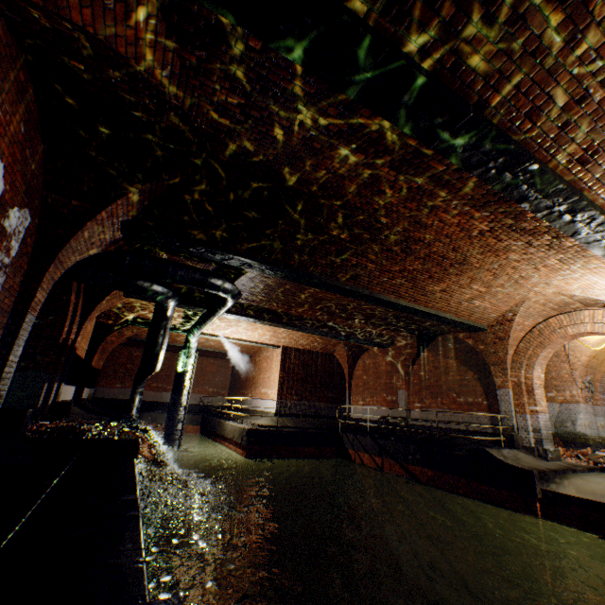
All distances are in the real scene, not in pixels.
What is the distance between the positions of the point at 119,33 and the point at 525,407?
45.1 feet

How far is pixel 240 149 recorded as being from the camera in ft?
15.4

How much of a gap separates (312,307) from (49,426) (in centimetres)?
865

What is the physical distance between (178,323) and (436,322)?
11.9 meters

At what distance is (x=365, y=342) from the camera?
48.9ft

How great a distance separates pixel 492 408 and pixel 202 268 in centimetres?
1169

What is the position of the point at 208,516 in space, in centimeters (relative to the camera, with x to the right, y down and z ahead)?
(-475, 1081, 1527)

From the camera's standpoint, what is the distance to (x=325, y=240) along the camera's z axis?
690 cm

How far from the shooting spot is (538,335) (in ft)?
35.1

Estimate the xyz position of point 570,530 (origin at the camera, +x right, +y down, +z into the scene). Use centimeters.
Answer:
(662, 564, 747)

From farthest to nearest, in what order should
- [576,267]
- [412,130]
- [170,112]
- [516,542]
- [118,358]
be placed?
1. [118,358]
2. [516,542]
3. [576,267]
4. [170,112]
5. [412,130]

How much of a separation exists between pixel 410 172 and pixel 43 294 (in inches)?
260

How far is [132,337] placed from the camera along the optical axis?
1878cm

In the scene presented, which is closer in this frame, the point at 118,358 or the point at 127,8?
the point at 127,8

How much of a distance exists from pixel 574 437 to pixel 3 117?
1992cm

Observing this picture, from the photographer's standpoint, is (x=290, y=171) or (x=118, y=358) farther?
(x=118, y=358)

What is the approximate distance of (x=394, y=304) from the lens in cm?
943

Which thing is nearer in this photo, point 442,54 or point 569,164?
point 442,54

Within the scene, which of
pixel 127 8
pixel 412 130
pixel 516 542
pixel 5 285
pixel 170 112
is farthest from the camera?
pixel 516 542

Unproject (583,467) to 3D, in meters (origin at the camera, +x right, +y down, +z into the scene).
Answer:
(8.90, 5.22, 9.58)

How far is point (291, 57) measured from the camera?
2.95 m

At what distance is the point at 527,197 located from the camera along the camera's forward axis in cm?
453

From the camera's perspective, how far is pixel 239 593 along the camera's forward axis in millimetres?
10297
